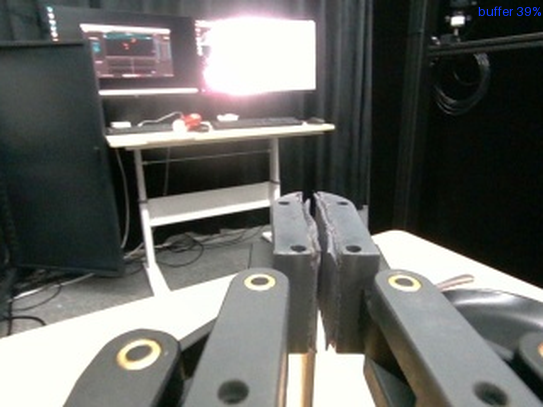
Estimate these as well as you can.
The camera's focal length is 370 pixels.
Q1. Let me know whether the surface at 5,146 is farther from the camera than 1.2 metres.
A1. Yes.

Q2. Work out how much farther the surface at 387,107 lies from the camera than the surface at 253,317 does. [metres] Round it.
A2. Close to 1.5 metres.

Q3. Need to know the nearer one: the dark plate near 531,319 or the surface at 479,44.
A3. The dark plate near 531,319 is the nearer one.

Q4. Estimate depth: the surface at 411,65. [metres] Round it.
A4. Close to 1.5 metres.

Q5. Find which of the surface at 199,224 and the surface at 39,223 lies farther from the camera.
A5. Probably the surface at 199,224.

